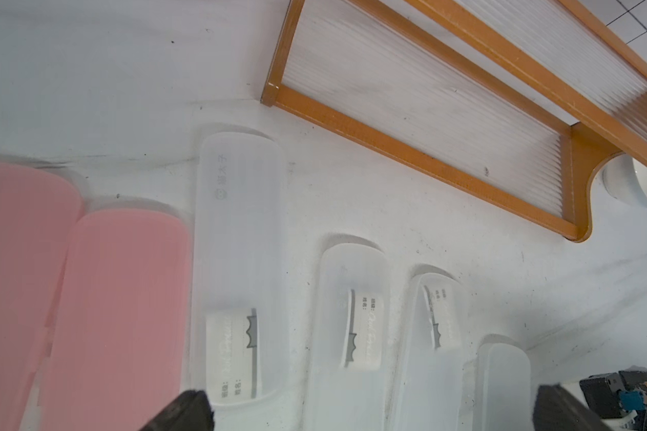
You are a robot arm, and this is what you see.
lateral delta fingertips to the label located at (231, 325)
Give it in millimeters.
106 mm to the left.
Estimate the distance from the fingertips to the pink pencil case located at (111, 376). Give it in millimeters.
Approx. 227 mm.
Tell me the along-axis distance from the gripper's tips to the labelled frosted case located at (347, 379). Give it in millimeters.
Approx. 159 mm.
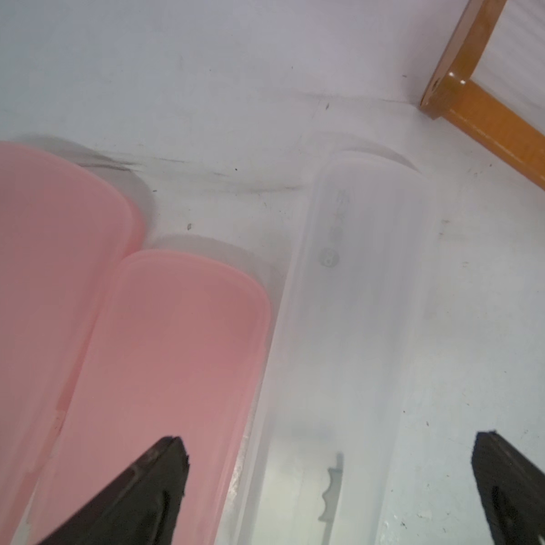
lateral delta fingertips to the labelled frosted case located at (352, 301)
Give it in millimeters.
19 mm to the right.
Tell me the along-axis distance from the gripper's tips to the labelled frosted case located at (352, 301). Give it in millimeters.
Approx. 83 mm.
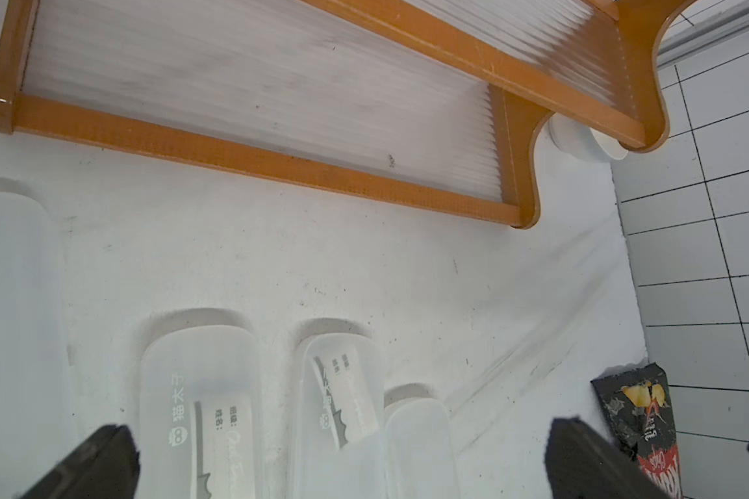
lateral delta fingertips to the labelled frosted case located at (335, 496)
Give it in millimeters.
8 mm to the right.
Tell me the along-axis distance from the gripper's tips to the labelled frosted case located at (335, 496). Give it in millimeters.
Approx. 129 mm.
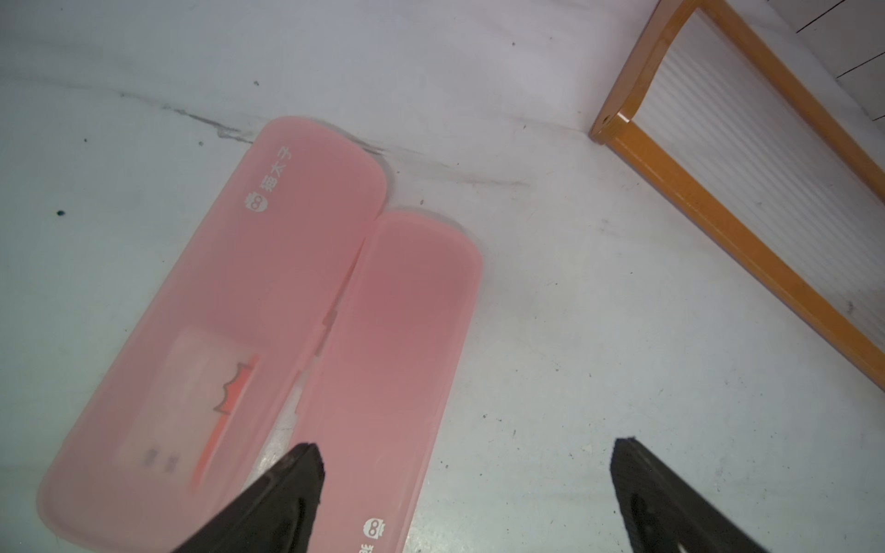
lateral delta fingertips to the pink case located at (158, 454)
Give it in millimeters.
142 mm to the left.
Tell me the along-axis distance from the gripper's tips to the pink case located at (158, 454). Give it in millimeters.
Approx. 34 mm.
